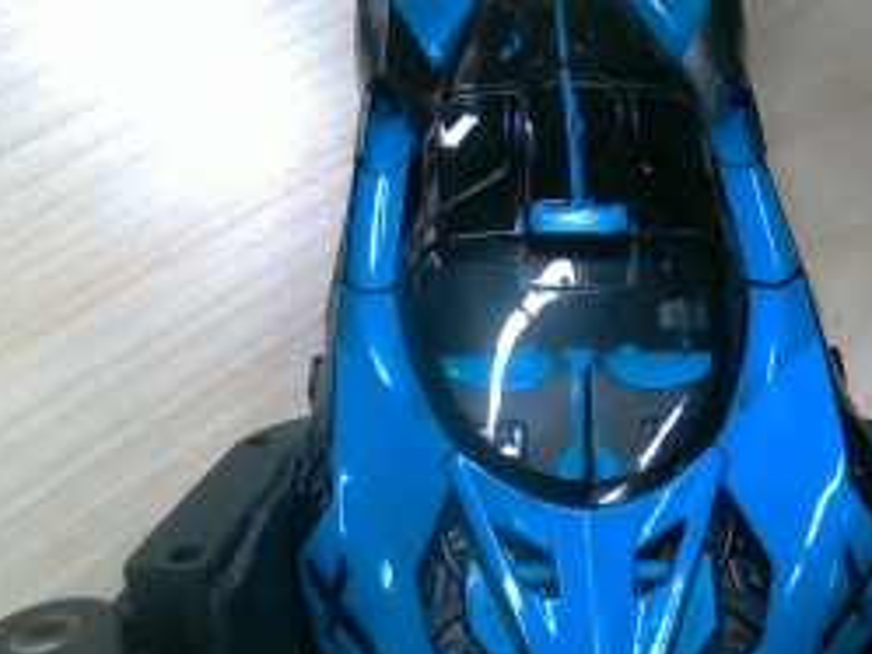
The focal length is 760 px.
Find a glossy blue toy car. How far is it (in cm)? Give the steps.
Pixel: (597, 557)
Endpoints: (313, 416), (852, 416)
Apparent span = 852 - 313 = 539 px
Real span: about 5.6 cm
Depth = focal length * real span / apparent span = 760 * 5.6 / 539 = 7.9 cm
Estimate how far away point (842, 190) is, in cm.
14.2
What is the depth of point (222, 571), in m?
0.065
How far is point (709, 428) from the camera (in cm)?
7.8
